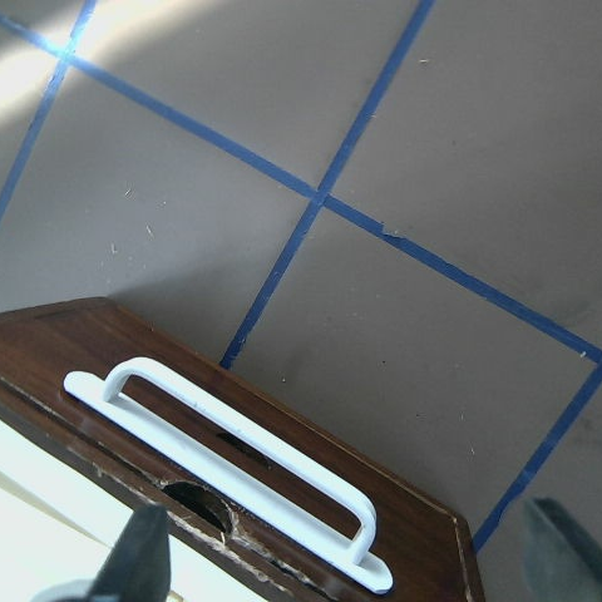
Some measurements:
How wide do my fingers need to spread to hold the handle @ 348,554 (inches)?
About 1.5 inches.
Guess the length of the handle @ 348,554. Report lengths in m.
About 0.163 metres.
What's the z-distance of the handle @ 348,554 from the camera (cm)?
About 30.0 centimetres.
